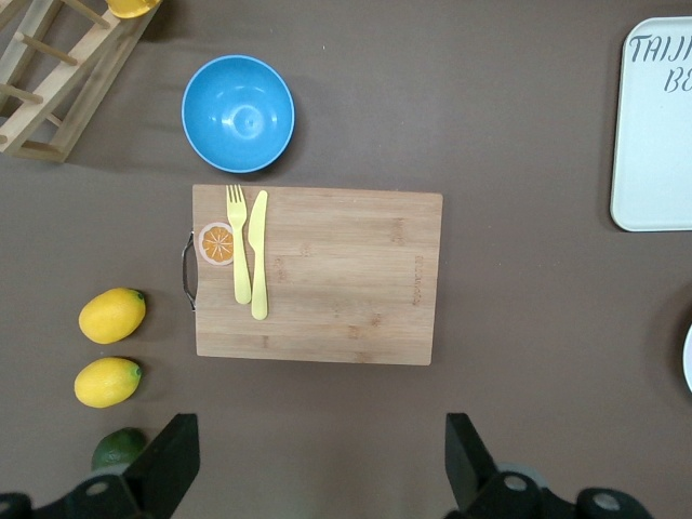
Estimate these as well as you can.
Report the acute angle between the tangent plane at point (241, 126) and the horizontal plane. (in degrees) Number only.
7
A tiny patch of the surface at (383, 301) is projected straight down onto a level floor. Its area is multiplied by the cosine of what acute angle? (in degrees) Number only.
0
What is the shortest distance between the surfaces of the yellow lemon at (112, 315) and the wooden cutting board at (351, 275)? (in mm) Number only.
64
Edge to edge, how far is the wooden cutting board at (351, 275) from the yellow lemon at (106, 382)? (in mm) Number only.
80
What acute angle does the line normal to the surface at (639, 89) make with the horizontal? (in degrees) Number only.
89
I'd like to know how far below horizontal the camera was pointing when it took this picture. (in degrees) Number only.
82
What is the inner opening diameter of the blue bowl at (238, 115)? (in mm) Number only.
124
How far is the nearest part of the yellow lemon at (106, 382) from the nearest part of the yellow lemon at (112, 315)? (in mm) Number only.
31
